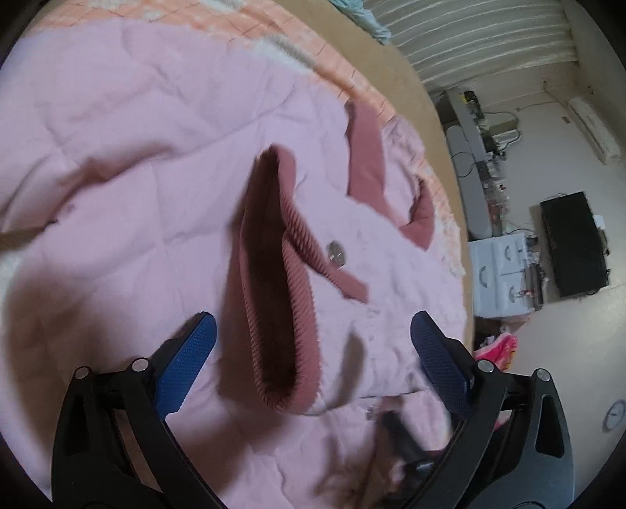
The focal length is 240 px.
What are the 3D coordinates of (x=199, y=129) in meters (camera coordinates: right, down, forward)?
(-0.064, -0.068, 0.113)

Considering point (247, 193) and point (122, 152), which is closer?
point (122, 152)

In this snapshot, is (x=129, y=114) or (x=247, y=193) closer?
(x=129, y=114)

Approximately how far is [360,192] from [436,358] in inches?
7.26

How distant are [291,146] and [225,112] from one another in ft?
0.20

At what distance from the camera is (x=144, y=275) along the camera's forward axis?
8.6 cm

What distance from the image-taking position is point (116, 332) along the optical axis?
0.240 feet

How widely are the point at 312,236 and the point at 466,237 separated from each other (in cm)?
98.2

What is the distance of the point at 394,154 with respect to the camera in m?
0.32

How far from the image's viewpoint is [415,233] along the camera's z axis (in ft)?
1.03

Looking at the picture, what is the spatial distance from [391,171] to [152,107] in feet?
1.01

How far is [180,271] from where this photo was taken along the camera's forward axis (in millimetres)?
98

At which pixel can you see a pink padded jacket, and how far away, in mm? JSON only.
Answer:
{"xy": [136, 177], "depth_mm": 85}

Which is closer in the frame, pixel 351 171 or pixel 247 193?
pixel 247 193

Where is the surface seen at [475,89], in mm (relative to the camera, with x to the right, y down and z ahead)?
(1847, -1819, 1805)

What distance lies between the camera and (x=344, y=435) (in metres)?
0.16

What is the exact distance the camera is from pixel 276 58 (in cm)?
22.0

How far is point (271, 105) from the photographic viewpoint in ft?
0.55
